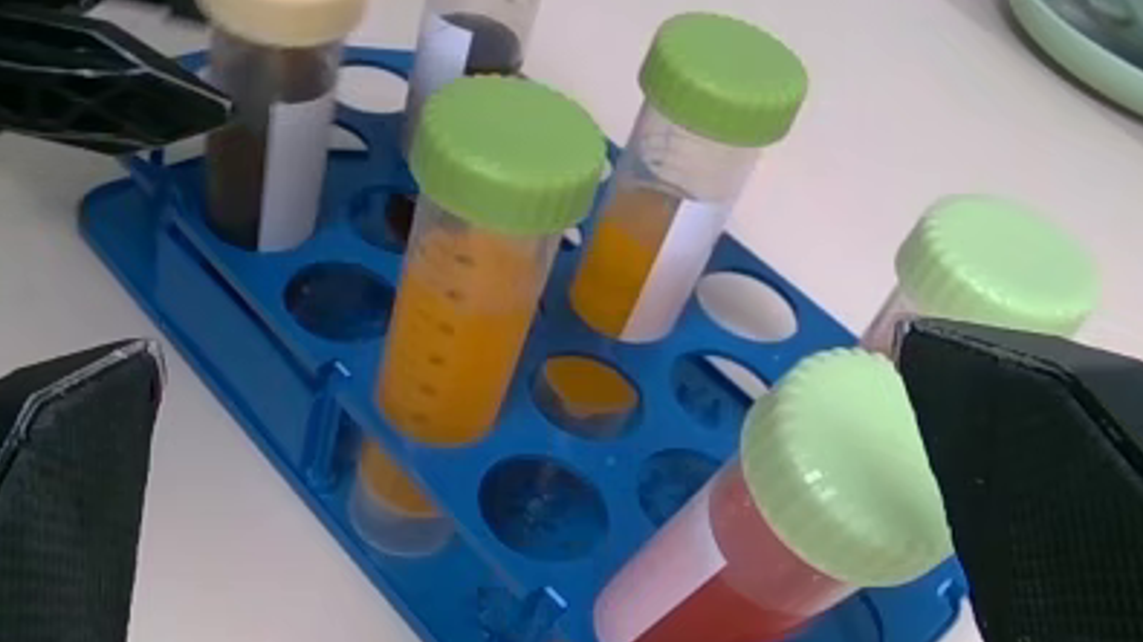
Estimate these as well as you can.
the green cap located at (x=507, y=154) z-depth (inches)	7.8
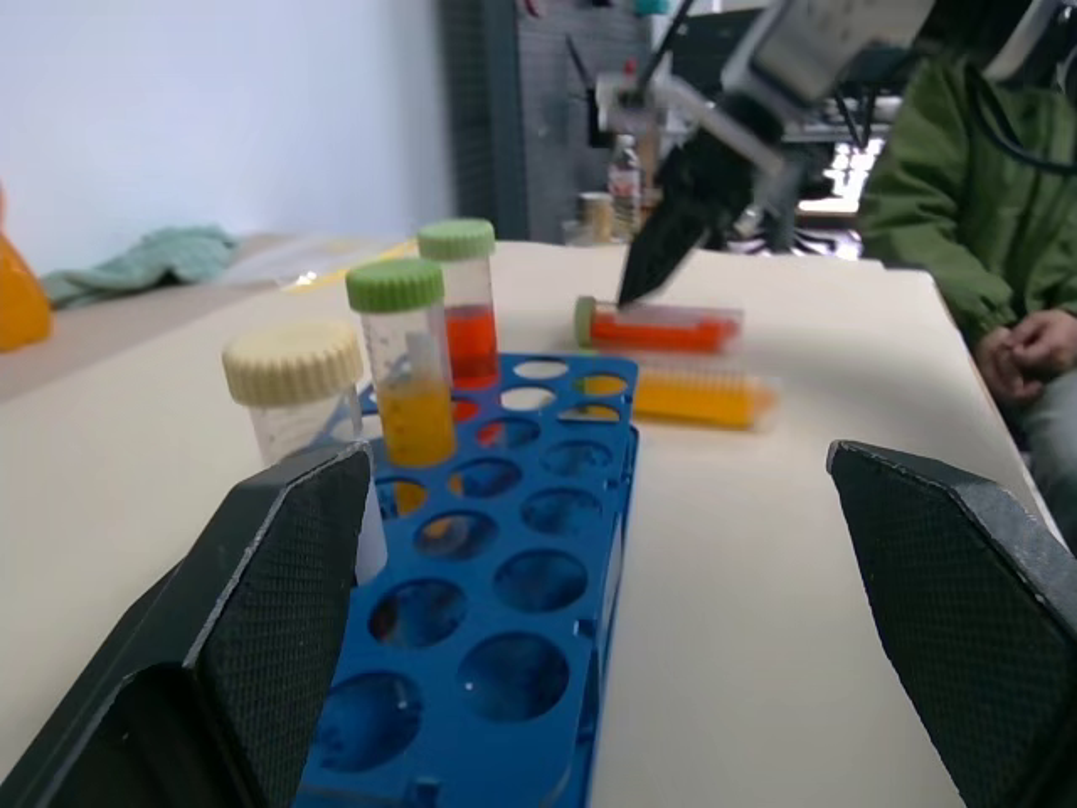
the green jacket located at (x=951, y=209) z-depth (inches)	35.2
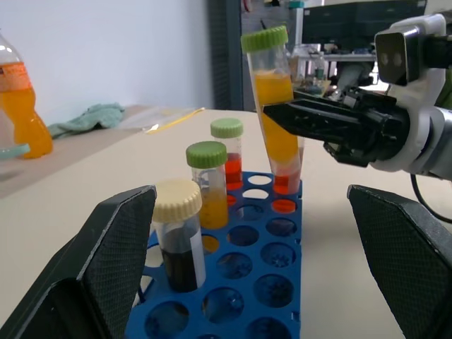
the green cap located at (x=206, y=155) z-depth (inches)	8.5
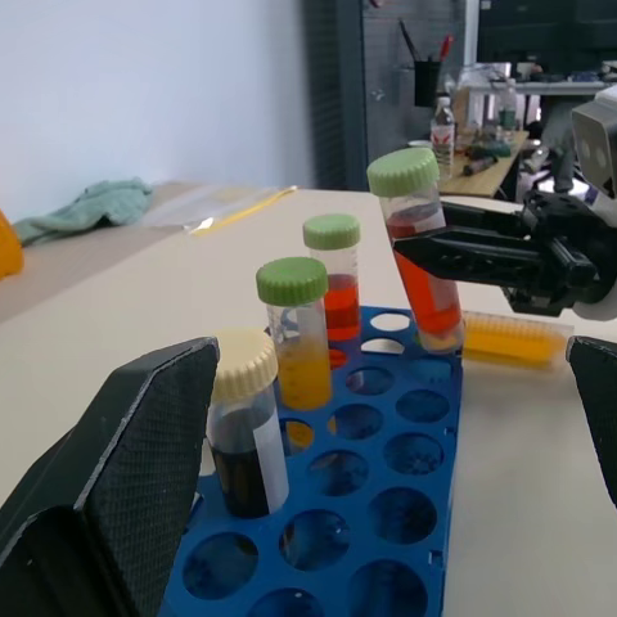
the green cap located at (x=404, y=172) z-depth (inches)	9.6
